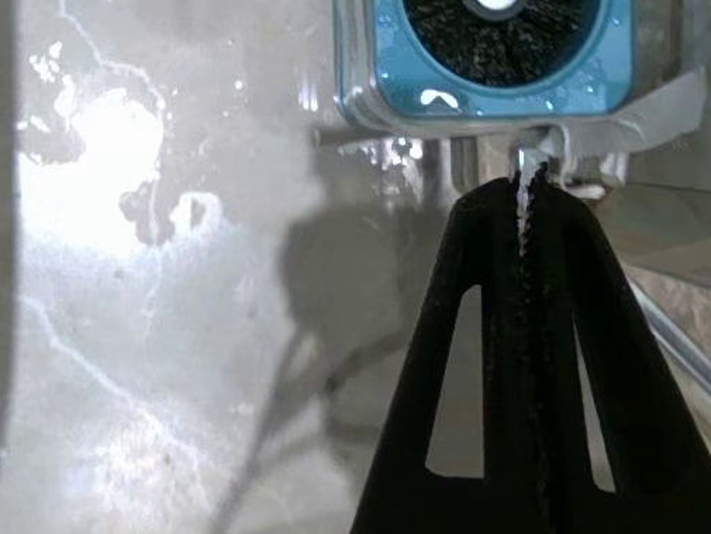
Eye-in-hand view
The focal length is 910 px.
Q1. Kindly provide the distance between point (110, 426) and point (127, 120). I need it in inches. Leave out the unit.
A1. 6.4

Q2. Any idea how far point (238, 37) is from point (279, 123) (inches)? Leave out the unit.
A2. 1.9

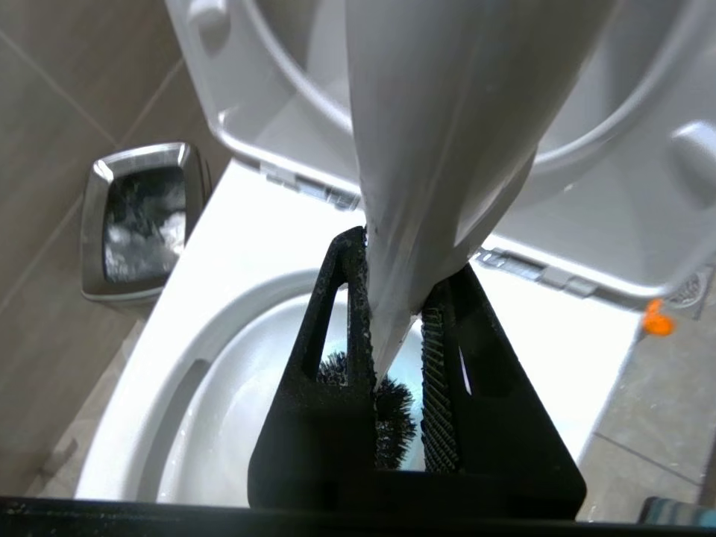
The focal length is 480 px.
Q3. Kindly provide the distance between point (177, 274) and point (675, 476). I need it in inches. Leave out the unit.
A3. 29.9

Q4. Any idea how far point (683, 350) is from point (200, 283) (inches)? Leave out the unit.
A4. 29.7

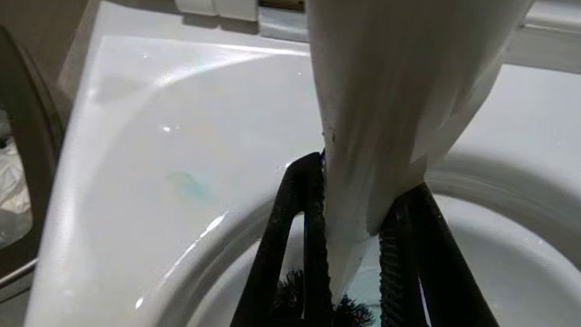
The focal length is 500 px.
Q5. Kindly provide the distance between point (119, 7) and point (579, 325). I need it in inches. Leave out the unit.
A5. 12.3

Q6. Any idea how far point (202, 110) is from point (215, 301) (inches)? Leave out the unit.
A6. 4.3

